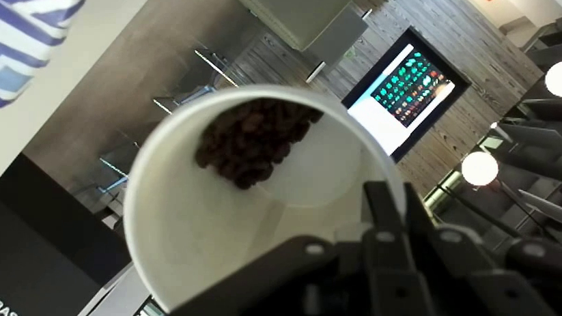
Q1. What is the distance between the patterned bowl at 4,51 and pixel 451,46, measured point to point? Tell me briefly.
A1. Somewhere around 4.82 metres.

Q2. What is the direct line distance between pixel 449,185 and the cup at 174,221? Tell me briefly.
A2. 4.85 metres

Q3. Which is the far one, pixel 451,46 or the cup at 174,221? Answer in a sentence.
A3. I think pixel 451,46.

